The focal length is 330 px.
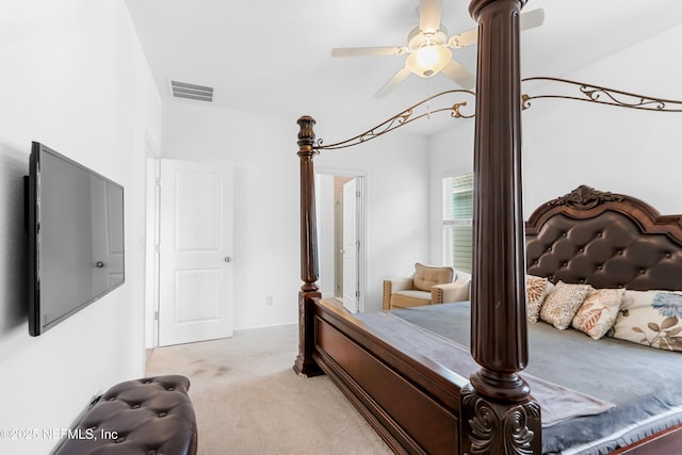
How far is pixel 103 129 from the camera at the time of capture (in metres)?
1.74

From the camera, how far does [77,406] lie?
4.50 feet

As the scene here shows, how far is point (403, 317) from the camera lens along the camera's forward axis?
8.19ft

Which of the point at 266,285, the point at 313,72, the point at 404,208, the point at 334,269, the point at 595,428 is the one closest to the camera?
the point at 595,428

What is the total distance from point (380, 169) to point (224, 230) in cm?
233

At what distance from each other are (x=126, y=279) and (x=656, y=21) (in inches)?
160

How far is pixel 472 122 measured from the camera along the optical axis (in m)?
4.31

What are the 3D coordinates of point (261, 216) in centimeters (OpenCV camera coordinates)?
(-99, -13, 411)

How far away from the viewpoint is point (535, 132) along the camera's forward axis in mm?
3385

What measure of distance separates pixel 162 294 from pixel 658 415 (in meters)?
3.87

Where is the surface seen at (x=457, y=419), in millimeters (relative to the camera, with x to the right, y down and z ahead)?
(438, 720, 1240)

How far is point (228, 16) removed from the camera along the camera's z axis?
225 cm

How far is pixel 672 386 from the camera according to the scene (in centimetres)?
138

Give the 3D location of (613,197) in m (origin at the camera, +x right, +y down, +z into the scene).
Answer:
(2.09, -0.23, 2.54)

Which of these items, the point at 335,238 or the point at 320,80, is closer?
the point at 320,80

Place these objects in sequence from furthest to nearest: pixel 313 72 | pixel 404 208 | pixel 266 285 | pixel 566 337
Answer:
pixel 404 208
pixel 266 285
pixel 313 72
pixel 566 337

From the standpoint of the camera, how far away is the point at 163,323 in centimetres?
352

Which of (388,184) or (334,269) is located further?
(334,269)

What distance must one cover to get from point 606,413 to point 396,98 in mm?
3275

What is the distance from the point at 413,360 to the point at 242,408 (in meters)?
1.41

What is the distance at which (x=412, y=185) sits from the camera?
5.00 meters

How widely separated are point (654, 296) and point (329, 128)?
365 cm

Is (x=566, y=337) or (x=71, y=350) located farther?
(x=566, y=337)
